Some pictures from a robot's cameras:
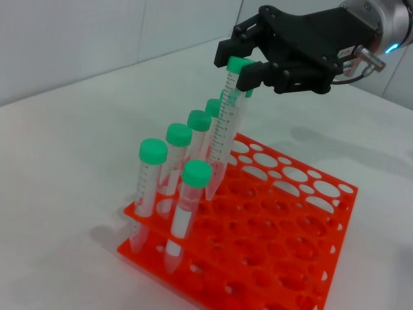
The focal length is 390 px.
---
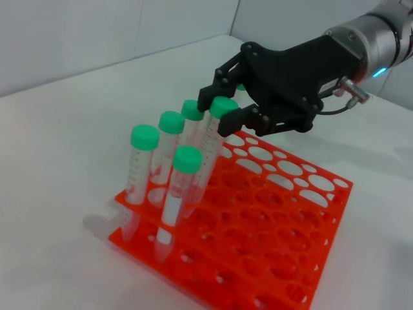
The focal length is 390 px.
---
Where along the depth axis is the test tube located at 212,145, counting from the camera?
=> approx. 12.8in
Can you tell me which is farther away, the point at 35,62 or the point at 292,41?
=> the point at 292,41
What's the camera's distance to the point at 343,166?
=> approx. 22.0in
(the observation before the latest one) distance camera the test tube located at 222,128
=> approx. 13.4in
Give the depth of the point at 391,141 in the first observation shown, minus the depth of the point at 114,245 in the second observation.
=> 14.3in
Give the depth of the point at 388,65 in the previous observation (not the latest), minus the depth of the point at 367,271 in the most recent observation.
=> 20.1in
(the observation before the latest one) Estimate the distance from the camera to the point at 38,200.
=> approx. 13.9in
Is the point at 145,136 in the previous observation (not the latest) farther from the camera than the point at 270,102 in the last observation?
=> yep
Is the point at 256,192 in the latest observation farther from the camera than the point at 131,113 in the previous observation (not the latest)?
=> nope
